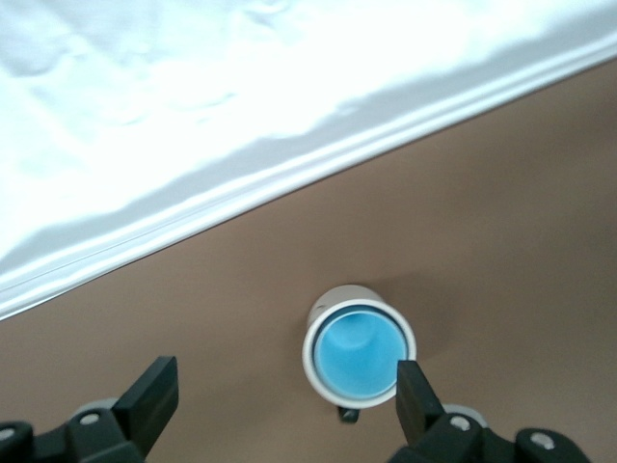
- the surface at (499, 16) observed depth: 372 millimeters
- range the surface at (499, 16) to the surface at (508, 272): 261 millimeters
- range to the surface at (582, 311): 399 millimeters
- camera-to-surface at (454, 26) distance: 372 millimeters
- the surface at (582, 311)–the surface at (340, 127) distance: 325 millimeters
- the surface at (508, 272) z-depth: 395 millimeters
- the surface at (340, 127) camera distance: 376 millimeters
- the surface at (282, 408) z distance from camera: 406 millimeters
